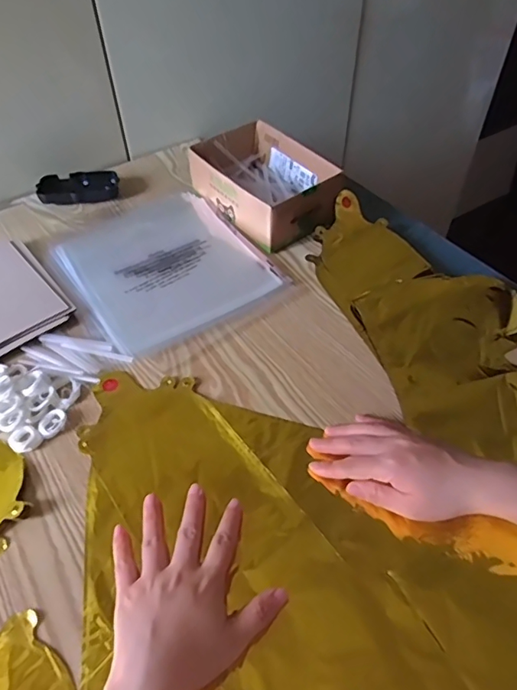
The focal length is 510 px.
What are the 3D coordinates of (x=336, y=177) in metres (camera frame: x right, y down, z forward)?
(0.100, -0.215, 0.656)

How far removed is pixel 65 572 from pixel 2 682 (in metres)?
0.078

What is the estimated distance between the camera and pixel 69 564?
0.409 meters

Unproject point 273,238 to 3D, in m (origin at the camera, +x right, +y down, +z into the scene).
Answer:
(0.019, -0.133, 0.636)

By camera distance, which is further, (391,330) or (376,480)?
(391,330)

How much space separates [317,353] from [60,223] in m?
0.413

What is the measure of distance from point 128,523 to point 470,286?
0.463 meters

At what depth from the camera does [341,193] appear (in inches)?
26.43

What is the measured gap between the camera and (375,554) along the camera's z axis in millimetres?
410

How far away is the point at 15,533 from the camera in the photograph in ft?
1.390

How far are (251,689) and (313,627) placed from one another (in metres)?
0.060

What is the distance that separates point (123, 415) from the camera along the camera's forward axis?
495 mm

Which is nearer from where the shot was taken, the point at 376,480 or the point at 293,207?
the point at 376,480

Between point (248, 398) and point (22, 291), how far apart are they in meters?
0.303

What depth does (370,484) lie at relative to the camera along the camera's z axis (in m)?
0.432

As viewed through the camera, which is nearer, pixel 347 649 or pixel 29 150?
pixel 347 649

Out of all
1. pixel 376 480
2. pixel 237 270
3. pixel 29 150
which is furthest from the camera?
pixel 29 150

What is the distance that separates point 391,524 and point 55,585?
0.278 m

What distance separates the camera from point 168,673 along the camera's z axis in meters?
0.310

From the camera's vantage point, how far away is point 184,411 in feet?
1.630

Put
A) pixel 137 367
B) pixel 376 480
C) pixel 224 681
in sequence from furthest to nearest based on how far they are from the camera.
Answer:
pixel 137 367 > pixel 376 480 > pixel 224 681

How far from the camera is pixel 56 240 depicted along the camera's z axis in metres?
0.670

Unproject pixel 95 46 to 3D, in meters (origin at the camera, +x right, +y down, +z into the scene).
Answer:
(-0.219, -0.402, 0.685)
